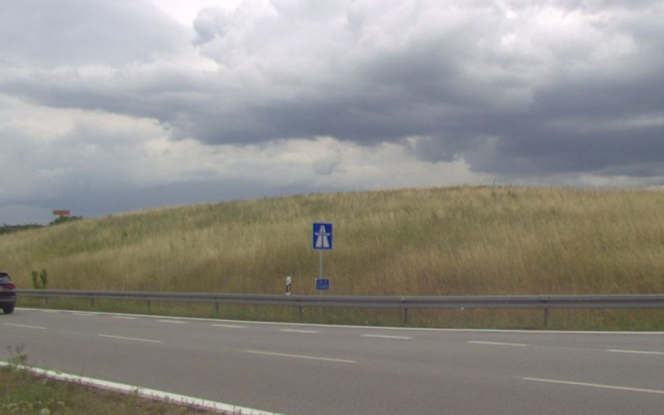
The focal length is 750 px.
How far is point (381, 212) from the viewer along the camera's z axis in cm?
4436

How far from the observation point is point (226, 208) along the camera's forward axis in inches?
2422

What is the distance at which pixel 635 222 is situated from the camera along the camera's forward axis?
32.4 m

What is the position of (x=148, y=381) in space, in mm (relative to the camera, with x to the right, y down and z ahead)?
(-2370, 2209, 9784)

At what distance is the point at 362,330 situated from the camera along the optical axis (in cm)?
1901

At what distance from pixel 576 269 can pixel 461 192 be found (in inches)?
1300

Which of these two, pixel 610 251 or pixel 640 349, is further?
pixel 610 251

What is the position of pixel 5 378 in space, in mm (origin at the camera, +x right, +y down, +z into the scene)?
(-4035, 2077, 9509)

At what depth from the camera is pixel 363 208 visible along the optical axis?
49501mm

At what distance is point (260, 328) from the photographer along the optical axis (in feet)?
68.1

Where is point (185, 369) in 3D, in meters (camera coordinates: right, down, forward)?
(-2.14, 2.33, 11.08)

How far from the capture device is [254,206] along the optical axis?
60.0 meters

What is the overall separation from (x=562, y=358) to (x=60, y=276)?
3670cm

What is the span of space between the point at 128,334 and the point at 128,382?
9.42 meters

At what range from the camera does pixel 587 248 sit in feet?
88.9

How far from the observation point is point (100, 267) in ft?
141

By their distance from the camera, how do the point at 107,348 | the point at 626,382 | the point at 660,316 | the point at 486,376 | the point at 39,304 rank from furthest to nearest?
the point at 39,304
the point at 660,316
the point at 107,348
the point at 486,376
the point at 626,382

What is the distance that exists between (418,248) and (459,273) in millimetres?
7272

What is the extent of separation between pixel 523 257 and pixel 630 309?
31.3ft

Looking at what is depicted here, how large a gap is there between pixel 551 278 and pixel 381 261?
932 cm

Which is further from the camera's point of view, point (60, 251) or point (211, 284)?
point (60, 251)

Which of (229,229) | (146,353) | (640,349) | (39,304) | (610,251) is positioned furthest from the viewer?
(229,229)

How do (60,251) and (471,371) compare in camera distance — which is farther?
(60,251)
